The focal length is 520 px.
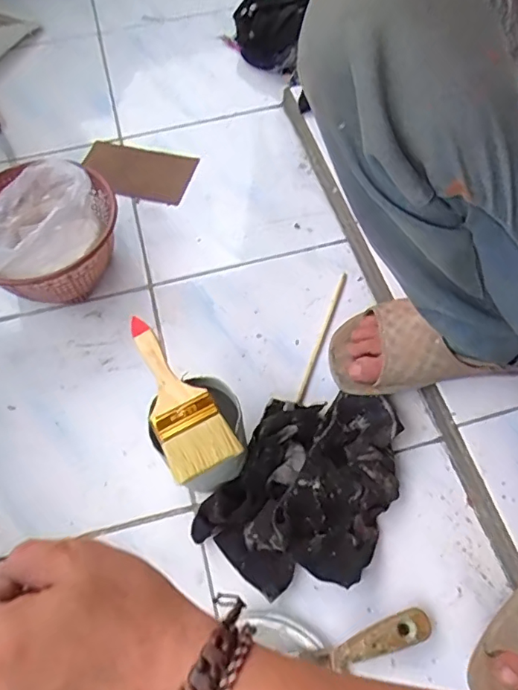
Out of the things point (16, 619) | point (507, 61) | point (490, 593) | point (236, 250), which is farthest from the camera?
point (236, 250)

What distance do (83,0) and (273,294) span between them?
3.865ft

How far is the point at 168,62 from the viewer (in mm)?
1033

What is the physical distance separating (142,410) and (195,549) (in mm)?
174

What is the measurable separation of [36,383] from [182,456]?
283 mm

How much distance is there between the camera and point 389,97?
290 mm

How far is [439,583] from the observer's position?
52.1cm

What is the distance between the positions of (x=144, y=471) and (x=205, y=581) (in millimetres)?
135

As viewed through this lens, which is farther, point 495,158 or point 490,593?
point 490,593

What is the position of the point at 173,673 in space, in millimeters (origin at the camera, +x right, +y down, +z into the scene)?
(-34, 129, 205)

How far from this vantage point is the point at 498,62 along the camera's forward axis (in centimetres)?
28.1

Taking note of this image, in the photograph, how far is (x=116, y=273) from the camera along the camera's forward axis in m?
0.72

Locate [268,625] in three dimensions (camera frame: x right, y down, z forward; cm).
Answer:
(0.9, 26.9, 50.0)

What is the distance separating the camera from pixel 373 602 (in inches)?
20.17

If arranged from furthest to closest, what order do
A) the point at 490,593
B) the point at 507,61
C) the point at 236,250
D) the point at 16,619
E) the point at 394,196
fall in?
1. the point at 236,250
2. the point at 490,593
3. the point at 394,196
4. the point at 507,61
5. the point at 16,619

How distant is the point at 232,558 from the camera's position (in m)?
0.53

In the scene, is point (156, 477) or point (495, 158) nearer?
point (495, 158)

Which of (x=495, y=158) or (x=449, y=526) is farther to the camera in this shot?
(x=449, y=526)

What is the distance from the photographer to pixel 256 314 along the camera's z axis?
0.68 m

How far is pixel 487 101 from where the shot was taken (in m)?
0.29

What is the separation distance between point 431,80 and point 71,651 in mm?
323

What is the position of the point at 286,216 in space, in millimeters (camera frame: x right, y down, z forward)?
(40, -185, 753)

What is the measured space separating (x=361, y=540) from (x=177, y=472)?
0.21 m
